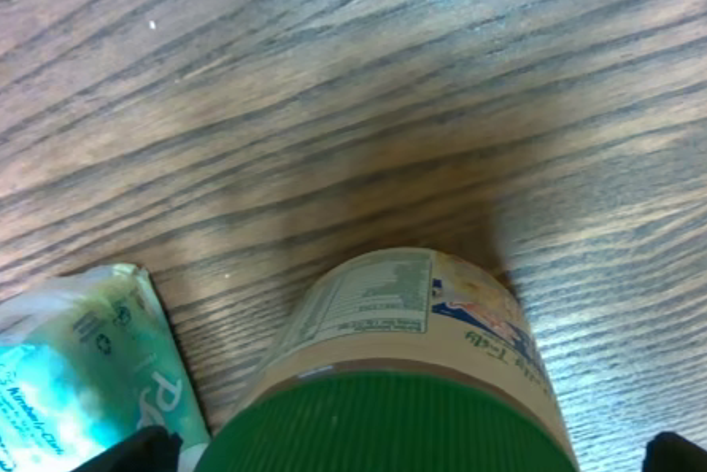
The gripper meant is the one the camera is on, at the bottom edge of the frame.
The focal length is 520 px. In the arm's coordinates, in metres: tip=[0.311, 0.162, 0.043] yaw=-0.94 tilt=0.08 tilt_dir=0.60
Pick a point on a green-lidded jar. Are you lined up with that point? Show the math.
Green-lidded jar: pixel (391, 452)
Where the gripper would land: (424, 333)
Offset right in the image ≈ -0.004 m
Offset up in the image ≈ 0.024 m, ignoring height (the point only appears below the landing spot because of the viewpoint)
Image right, in the arm's axes = (cos(yaw), sin(yaw)) = (cos(-0.94), sin(-0.94)) = (0.590, -0.808)
Image up, in the arm's axes = (-sin(yaw), cos(yaw)) = (0.808, 0.590)
Move = offset right × image right + offset up × image up = -0.004 × (0.590, -0.808) + 0.024 × (0.808, 0.590) = (0.017, 0.017) m
New position = tip + move = (0.311, 0.162) + (0.017, 0.017) = (0.328, 0.179) m
Length of the move = √(0.017² + 0.017²) = 0.024 m
Lined up (within 0.02 m)? 0.024 ≥ 0.02, so no
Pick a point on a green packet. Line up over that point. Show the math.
Green packet: pixel (53, 374)
Where the gripper would land: (424, 333)
Offset right in the image ≈ -0.068 m
Offset up in the image ≈ 0.015 m, ignoring height (the point only appears below the landing spot because of the viewpoint)
Image right, in the arm's axes = (cos(yaw), sin(yaw)) = (cos(-0.94), sin(-0.94)) = (0.590, -0.808)
Image up, in the arm's axes = (-sin(yaw), cos(yaw)) = (0.808, 0.590)
Move = offset right × image right + offset up × image up = -0.068 × (0.590, -0.808) + 0.015 × (0.808, 0.590) = (-0.028, 0.064) m
New position = tip + move = (0.311, 0.162) + (-0.028, 0.064) = (0.283, 0.226) m
Length of the move = √((-0.028)² + 0.064²) = 0.070 m
Lined up already (within 0.02 m)? 0.070 ≥ 0.02, so no
